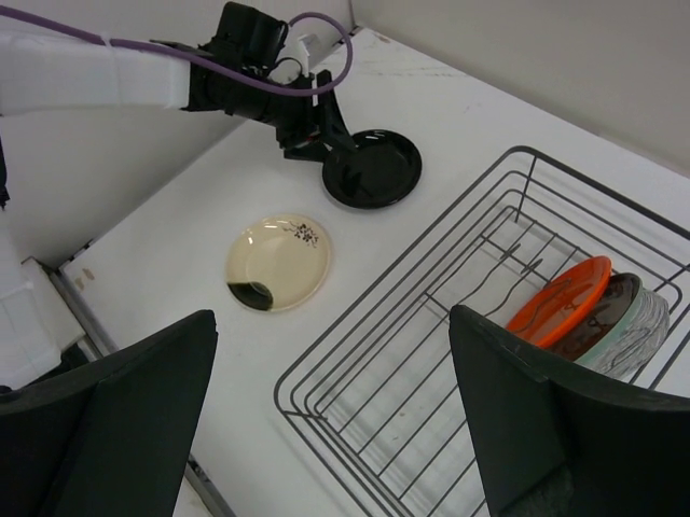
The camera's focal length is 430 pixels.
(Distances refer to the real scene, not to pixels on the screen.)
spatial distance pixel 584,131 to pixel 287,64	17.6 inches
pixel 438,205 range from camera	24.0 inches
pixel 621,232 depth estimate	20.5 inches
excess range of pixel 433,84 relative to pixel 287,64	5.0 inches
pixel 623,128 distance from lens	23.4 inches
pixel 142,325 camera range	23.4 inches
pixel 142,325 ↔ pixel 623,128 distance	28.8 inches
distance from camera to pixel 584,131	24.7 inches
